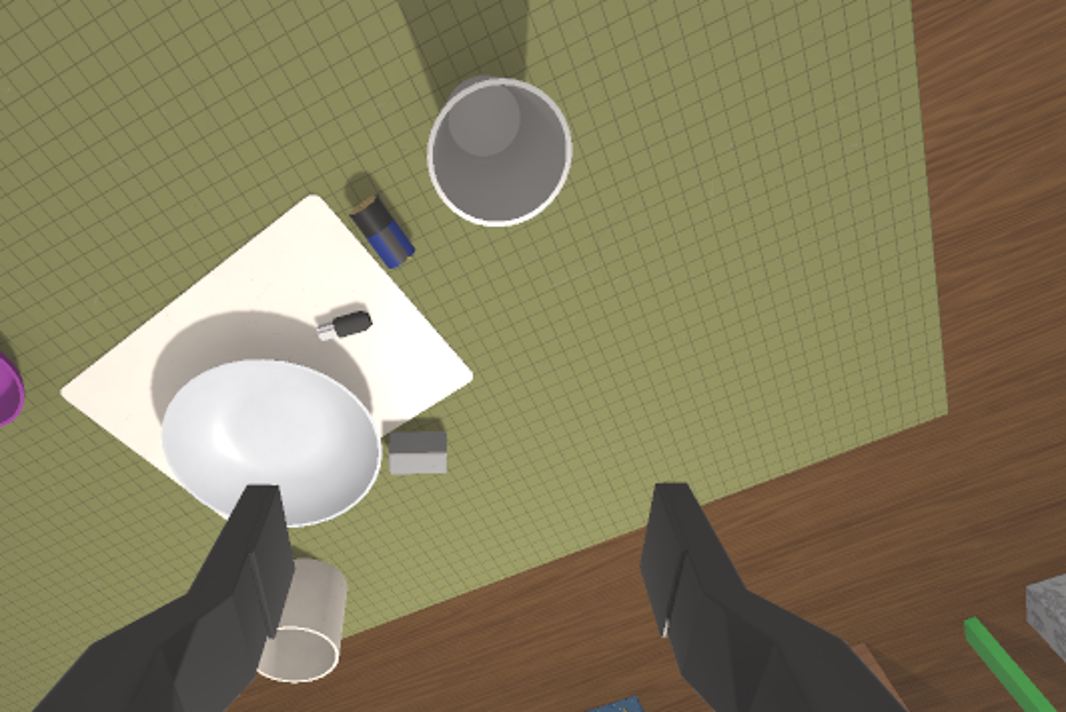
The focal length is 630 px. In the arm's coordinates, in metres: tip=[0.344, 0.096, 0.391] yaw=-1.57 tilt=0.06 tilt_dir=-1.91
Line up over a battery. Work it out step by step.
Battery: pixel (381, 231)
Where the gripper would land: (438, 157)
Gap right in the picture ≈ -0.042 m
Gap up in the picture ≈ -0.067 m
Picture right, in the arm's axes = (cos(yaw), sin(yaw)) = (cos(-1.57), sin(-1.57)) = (0.001, -1.000)
Picture up, in the arm's axes = (-sin(yaw), cos(yaw)) = (1.000, 0.001)
Move = gap right × picture right + gap up × picture up = -0.042 × (0.001, -1.000) + (-0.067) × (1.000, 0.001) = (-0.067, 0.042) m
Goal = tip + move = (0.344, 0.096) + (-0.067, 0.042) = (0.277, 0.138) m
Distance to move = √((-0.067)² + 0.042²) = 0.079 m
Lined up to begin with (within 0.02 m)? 0.079 ≥ 0.02, so no
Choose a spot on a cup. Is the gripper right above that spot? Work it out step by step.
Cup: pixel (497, 151)
Where the gripper would land: (438, 157)
Gap right in the picture ≈ 0.044 m
Gap up in the picture ≈ -0.016 m
Picture right, in the arm's axes = (cos(yaw), sin(yaw)) = (cos(-1.57), sin(-1.57)) = (0.001, -1.000)
Picture up, in the arm's axes = (-sin(yaw), cos(yaw)) = (1.000, 0.001)
Move = gap right × picture right + gap up × picture up = 0.044 × (0.001, -1.000) + (-0.016) × (1.000, 0.001) = (-0.016, -0.044) m
Goal = tip + move = (0.344, 0.096) + (-0.016, -0.044) = (0.328, 0.052) m
Distance to move = √((-0.016)² + (-0.044)²) = 0.047 m
Lined up (within 0.02 m)? 0.047 ≥ 0.02, so no
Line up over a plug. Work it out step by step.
Plug: pixel (345, 325)
Where the gripper would land: (438, 157)
Gap right in the picture ≈ -0.078 m
Gap up in the picture ≈ -0.150 m
Picture right, in the arm's axes = (cos(yaw), sin(yaw)) = (cos(-1.57), sin(-1.57)) = (0.001, -1.000)
Picture up, in the arm's axes = (-sin(yaw), cos(yaw)) = (1.000, 0.001)
Move = gap right × picture right + gap up × picture up = -0.078 × (0.001, -1.000) + (-0.150) × (1.000, 0.001) = (-0.150, 0.078) m
Goal = tip + move = (0.344, 0.096) + (-0.150, 0.078) = (0.194, 0.174) m
Distance to move = √((-0.150)² + 0.078²) = 0.169 m
Lined up to begin with (within 0.02 m)? 0.169 ≥ 0.02, so no
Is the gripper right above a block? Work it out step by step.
Block: pixel (417, 452)
Where the gripper would land: (438, 157)
Gap right in the picture ≈ -0.025 m
Gap up in the picture ≈ -0.272 m
Picture right, in the arm's axes = (cos(yaw), sin(yaw)) = (cos(-1.57), sin(-1.57)) = (0.001, -1.000)
Picture up, in the arm's axes = (-sin(yaw), cos(yaw)) = (1.000, 0.001)
Move = gap right × picture right + gap up × picture up = -0.025 × (0.001, -1.000) + (-0.272) × (1.000, 0.001) = (-0.272, 0.025) m
Goal = tip + move = (0.344, 0.096) + (-0.272, 0.025) = (0.072, 0.121) m
Distance to move = √((-0.272)² + 0.025²) = 0.273 m
Lined up (within 0.02 m)? 0.273 ≥ 0.02, so no
